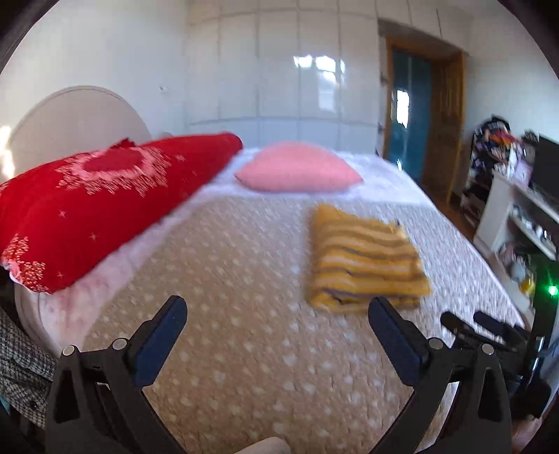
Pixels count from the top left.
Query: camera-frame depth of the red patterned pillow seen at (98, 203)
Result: Around 36.0 cm.
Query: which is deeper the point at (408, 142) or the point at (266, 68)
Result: It's the point at (408, 142).
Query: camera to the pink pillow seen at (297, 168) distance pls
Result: Somewhere near 64.8 cm.
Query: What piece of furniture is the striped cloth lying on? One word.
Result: Bed
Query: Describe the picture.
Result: A gripper with black fingers faces a bed with a patterned cover, holding a folded yellowish striped cloth, a pink pillow and a large red patterned pillow, with pale cabinets and an open doorway behind.
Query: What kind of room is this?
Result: A bedroom
